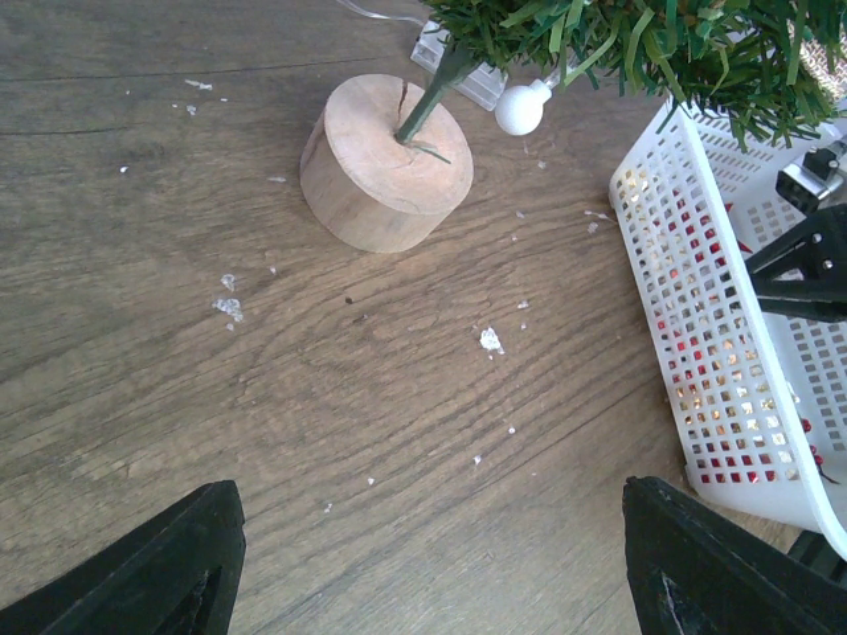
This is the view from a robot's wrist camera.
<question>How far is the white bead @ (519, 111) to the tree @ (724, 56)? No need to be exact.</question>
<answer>About 7 centimetres.</answer>
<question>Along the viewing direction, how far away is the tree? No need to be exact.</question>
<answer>About 17 centimetres.</answer>
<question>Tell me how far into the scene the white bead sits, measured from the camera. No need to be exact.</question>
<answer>About 17 centimetres.</answer>
